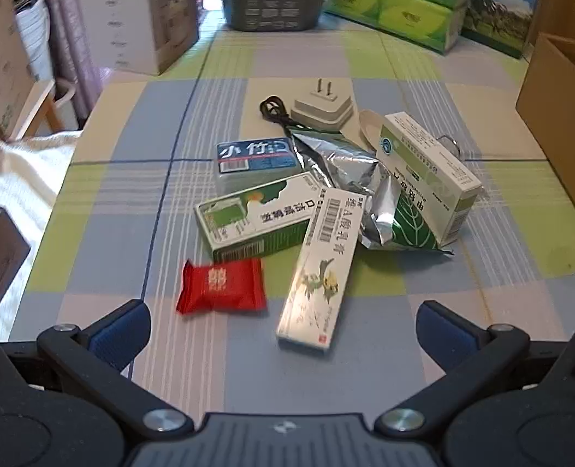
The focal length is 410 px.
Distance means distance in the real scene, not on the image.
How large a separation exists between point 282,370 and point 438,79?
0.489m

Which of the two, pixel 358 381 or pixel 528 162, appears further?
pixel 528 162

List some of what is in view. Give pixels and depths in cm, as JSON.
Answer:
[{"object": "green-white medicine box", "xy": [260, 218], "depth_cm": 34.3}, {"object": "long white ointment box", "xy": [321, 275], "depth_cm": 29.6}, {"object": "red packet", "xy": [220, 285], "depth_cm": 30.9}, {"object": "white-green carton", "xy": [429, 174], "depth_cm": 34.5}, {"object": "silver leaf-print pouch", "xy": [388, 207], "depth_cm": 33.7}, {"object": "blue tissue pack", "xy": [255, 155], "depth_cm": 39.8}]

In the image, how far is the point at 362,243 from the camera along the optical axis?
332mm

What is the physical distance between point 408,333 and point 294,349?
0.091 m

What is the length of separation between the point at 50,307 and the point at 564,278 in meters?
0.483

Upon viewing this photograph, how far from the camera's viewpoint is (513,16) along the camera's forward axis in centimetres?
57.7

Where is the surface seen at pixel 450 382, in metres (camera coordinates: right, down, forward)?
(0.032, 0.030, 0.071)

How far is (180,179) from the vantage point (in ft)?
1.362

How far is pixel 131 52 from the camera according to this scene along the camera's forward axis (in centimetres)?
51.9

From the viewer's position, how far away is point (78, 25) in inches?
51.70

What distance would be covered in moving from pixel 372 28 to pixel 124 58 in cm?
43.9

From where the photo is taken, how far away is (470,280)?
339 mm

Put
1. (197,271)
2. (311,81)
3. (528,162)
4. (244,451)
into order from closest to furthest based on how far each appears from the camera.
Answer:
1. (244,451)
2. (197,271)
3. (528,162)
4. (311,81)

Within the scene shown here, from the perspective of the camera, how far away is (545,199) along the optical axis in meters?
0.406

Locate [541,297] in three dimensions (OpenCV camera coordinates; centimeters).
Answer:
(23.8, 6.4, 32.6)

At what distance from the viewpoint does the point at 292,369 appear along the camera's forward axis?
0.289 meters

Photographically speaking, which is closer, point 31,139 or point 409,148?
point 409,148
